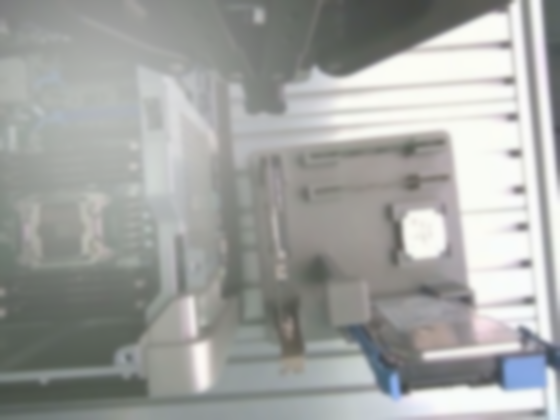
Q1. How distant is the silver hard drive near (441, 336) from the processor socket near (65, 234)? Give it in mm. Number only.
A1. 360

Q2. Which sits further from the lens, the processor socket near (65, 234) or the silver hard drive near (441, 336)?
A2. processor socket

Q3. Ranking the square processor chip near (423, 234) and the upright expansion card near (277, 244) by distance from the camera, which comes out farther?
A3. square processor chip

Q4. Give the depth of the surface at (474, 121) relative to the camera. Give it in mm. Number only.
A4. 373

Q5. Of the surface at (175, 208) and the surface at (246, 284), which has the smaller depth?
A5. surface at (175, 208)

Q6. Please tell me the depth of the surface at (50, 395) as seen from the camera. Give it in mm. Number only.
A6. 203

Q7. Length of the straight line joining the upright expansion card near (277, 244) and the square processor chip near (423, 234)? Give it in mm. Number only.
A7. 157

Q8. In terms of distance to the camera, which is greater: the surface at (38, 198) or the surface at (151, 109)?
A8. surface at (38, 198)

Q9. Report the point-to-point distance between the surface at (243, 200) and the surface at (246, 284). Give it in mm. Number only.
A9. 91

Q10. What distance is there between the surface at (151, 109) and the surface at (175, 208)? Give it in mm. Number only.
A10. 61

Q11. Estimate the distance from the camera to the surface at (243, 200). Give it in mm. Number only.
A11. 372

